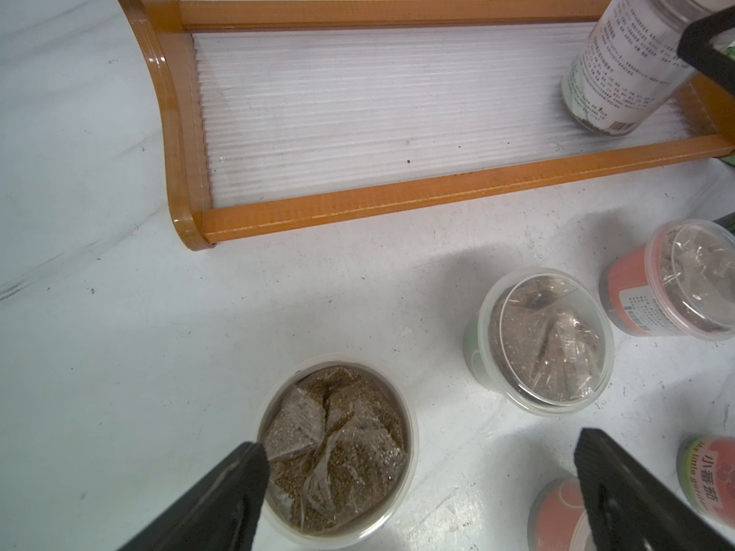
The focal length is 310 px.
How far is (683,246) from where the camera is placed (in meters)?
0.187

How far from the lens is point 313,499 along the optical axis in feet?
0.456

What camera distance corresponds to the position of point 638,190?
26.6 cm

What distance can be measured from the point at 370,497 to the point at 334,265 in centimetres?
13.4

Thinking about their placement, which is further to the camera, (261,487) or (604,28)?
(604,28)

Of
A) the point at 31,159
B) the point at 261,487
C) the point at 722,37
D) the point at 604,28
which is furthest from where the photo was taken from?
the point at 31,159

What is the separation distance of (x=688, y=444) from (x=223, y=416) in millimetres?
330

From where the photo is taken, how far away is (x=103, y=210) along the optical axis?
0.224m

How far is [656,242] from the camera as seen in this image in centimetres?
19.3

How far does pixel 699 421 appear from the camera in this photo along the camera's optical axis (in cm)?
21.8

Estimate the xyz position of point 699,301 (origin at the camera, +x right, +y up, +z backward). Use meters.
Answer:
(0.212, -0.015, -0.177)

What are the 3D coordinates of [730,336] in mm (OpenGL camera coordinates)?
(233, -37, -176)

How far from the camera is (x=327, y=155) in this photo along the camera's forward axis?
24.6 cm

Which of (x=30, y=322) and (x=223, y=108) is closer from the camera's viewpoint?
(x=30, y=322)

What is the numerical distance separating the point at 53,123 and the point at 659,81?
41.9 cm

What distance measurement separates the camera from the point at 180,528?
2.61 inches

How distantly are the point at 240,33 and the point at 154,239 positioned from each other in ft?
0.582
